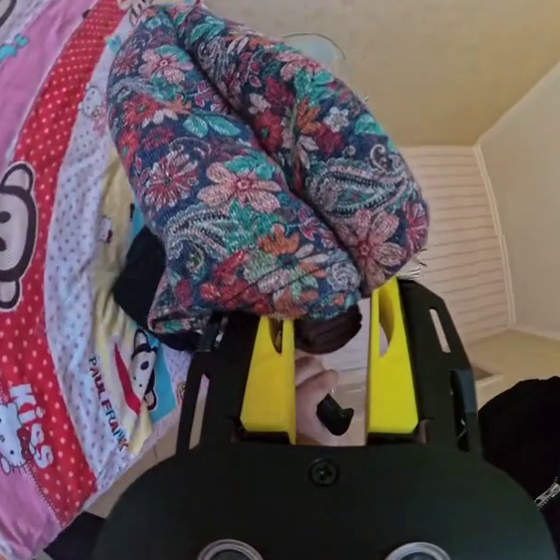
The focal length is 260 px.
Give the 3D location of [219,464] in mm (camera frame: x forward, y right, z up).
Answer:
(51, -16, -42)

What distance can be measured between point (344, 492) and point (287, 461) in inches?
0.56

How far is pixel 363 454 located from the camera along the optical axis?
47mm

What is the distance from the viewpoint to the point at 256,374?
7.7cm

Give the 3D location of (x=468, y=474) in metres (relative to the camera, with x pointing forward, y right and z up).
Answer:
(0.037, 0.039, -0.045)

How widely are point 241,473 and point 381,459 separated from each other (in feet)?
0.102

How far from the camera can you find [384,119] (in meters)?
1.588

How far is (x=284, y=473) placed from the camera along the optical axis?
0.154 ft

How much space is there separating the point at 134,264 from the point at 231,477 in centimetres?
44.6

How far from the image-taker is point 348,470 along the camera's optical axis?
0.045 meters

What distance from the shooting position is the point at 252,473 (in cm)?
4.8

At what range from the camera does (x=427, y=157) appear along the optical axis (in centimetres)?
196.8

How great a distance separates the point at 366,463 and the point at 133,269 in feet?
1.511

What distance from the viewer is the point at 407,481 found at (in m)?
0.040

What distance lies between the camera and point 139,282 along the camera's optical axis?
408mm

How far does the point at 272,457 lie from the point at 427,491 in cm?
3.5

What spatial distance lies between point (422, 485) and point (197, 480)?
0.163 feet

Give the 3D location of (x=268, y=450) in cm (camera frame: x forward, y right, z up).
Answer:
(5.3, -0.4, -3.9)
